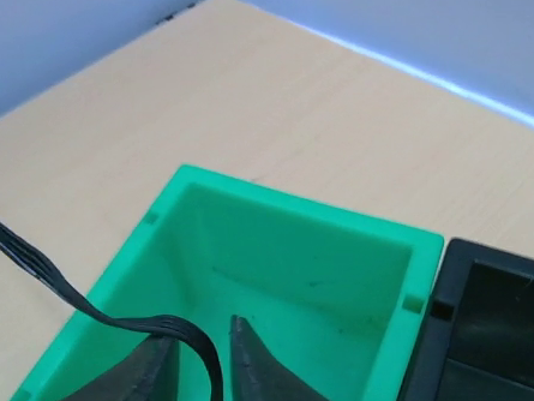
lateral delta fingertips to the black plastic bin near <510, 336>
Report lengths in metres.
0.125 metres to the right

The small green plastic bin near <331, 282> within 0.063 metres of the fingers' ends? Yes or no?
No

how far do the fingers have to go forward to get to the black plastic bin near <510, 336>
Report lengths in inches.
0.8 inches

